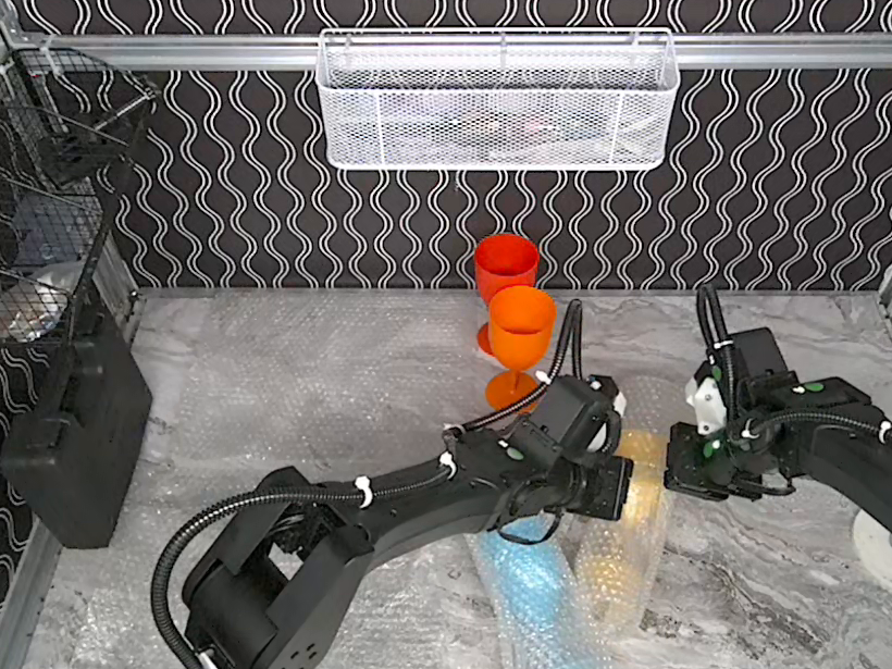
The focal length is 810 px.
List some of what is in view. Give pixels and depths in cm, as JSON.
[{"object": "red plastic wine glass", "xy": [508, 259], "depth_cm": 108.4}, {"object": "black speaker box", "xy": [73, 459], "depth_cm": 83.0}, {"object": "black wire mesh basket", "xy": [2, 237], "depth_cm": 95.5}, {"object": "white wire mesh basket", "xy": [461, 90], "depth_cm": 61.0}]
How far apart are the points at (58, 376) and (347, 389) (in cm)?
36.1
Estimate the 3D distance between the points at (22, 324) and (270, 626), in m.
0.459
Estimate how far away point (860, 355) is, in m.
1.162
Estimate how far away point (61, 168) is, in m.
0.940
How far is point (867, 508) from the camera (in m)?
0.599
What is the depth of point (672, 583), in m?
0.945
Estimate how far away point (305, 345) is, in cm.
115.8
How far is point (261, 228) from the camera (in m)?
1.182
